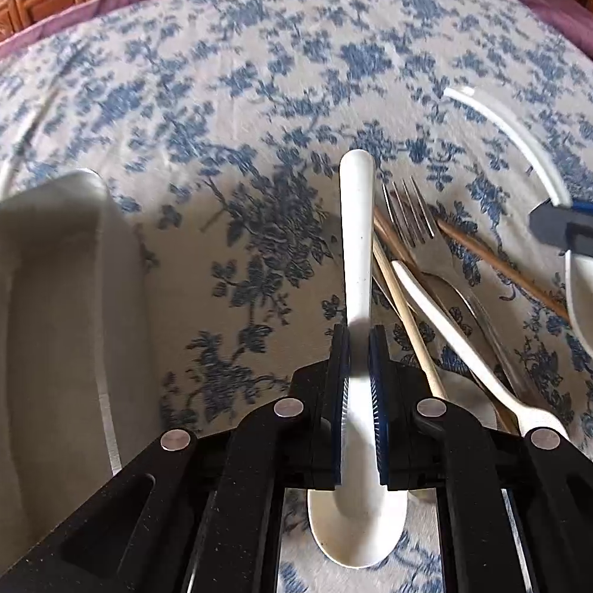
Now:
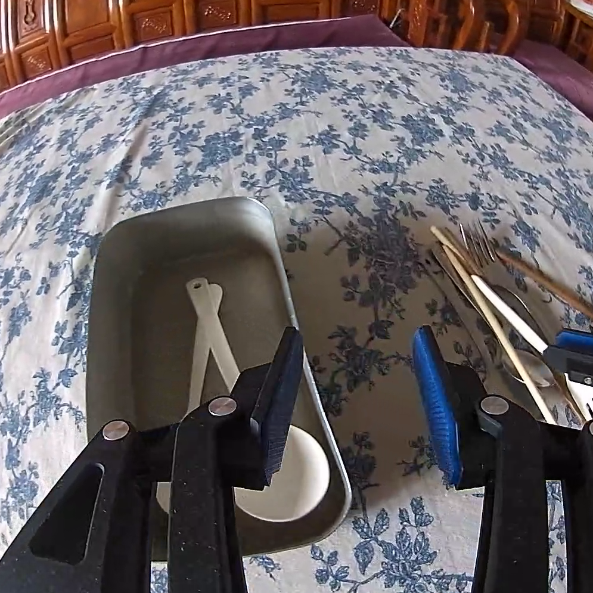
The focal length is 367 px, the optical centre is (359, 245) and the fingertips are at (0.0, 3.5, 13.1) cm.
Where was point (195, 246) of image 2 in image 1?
[61, 228]
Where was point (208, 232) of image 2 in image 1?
[64, 214]
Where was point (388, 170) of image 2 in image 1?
[306, 112]
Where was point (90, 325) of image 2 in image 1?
out of view
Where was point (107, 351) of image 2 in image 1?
out of view
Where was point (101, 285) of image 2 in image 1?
out of view
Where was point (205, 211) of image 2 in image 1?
[53, 191]
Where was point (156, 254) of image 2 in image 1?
[25, 242]
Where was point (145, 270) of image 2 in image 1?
[22, 260]
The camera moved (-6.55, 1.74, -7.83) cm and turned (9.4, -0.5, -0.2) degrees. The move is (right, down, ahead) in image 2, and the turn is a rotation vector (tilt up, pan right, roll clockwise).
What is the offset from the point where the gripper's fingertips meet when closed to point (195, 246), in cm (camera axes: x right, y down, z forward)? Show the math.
In image 1: (61, 228)
Lens distortion: too large to triangulate
Depth: about 24.8 cm
Right of the camera: about -11.9 cm
Down from the camera: about 0.1 cm
Offset = (right, down, depth) - fingertips = (-11.9, 0.1, 24.8) - (0.0, 3.5, 13.1) = (-11.9, -3.4, 11.7) cm
Between the fingers? no
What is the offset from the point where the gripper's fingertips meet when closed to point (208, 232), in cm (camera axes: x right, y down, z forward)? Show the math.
In image 1: (64, 214)
Lens distortion: too large to triangulate
Depth: about 24.5 cm
Right of the camera: about -10.7 cm
Down from the camera: about -0.9 cm
Offset = (right, down, depth) - fingertips = (-10.7, -0.9, 24.5) - (0.0, 3.5, 13.1) = (-10.7, -4.4, 11.4) cm
Between the fingers? no
